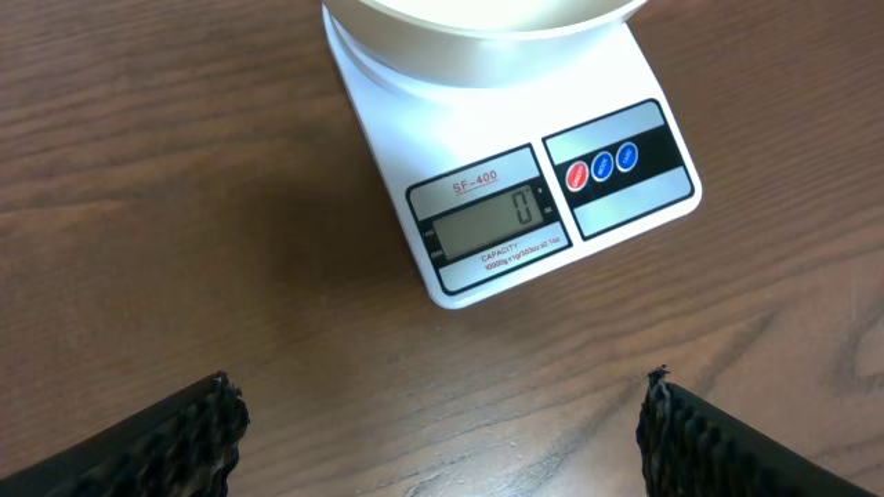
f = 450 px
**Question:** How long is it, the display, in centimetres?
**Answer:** 5.1 centimeters

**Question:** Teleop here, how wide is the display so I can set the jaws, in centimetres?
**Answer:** 2.1 centimeters

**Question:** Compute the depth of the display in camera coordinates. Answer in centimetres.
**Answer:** 21.7 centimeters

